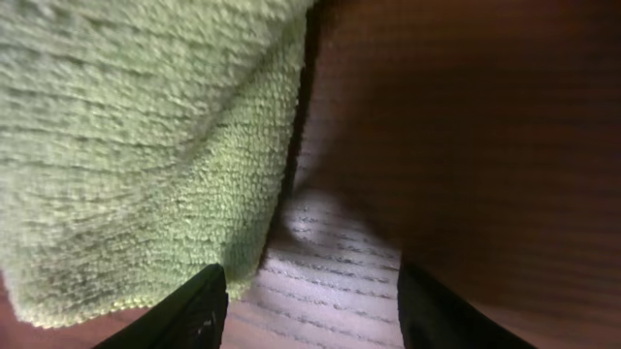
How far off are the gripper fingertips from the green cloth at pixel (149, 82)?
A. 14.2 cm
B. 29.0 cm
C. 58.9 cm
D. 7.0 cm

D

